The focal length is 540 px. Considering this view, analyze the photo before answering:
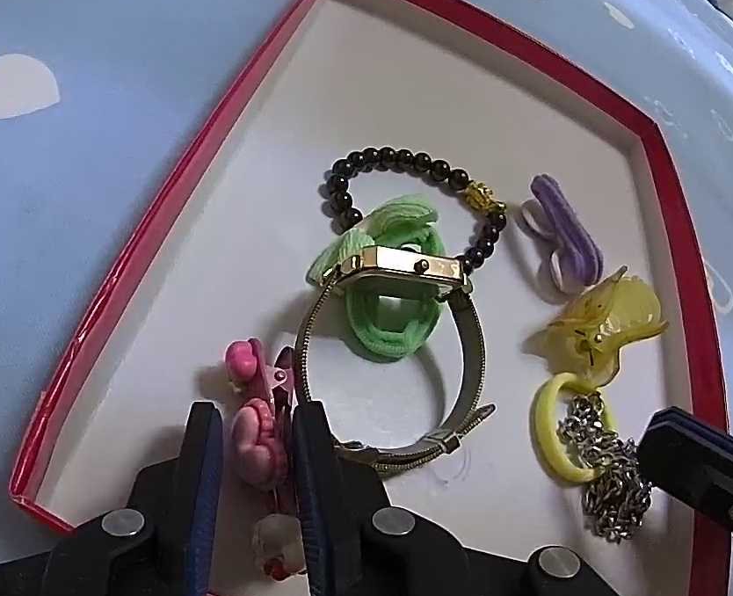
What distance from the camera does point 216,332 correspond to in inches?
5.74

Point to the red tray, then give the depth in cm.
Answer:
(678, 243), 24.4 cm

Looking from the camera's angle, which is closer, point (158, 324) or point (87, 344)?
point (87, 344)

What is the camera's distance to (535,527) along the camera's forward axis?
15.6 centimetres

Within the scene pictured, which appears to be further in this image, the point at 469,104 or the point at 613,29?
the point at 613,29

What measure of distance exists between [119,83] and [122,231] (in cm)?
7.0

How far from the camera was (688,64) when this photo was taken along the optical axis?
1.572 ft

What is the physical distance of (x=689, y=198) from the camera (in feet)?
1.043

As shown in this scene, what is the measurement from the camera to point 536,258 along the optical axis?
0.711 feet

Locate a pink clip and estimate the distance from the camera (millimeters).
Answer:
(257, 439), 120 millimeters

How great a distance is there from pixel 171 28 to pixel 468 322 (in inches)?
6.76

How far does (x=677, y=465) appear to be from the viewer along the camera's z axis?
154mm

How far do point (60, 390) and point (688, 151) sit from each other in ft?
1.396

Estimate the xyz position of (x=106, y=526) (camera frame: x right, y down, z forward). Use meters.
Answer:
(-0.038, 0.036, 0.071)

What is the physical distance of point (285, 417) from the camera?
12.5 centimetres

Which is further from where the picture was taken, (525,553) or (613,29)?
(613,29)

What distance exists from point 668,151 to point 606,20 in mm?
227

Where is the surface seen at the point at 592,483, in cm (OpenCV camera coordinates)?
(8.0, 6.3, 16.8)

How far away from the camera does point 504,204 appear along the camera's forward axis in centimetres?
21.2
